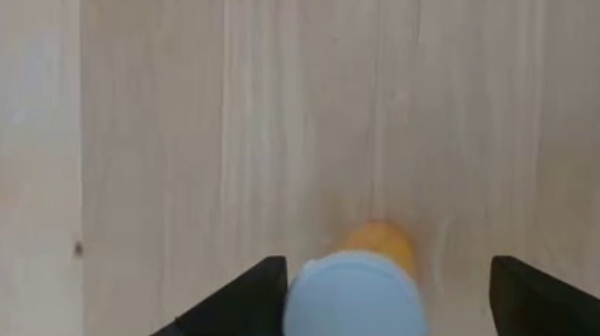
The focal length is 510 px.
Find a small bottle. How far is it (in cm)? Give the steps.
Location: (357, 317)
Endpoints: (283, 324), (422, 301)
Span in pixels = sqrt((422 - 283)**2 + (324 - 301)**2) = 141 px
Physical span ~ 2.6 cm
Distance = focal length * physical span / span in pixels = 510 * 2.6 / 141 = 9.4 cm
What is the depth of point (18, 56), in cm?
16.3
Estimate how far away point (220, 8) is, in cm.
15.3
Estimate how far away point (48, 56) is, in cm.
16.2
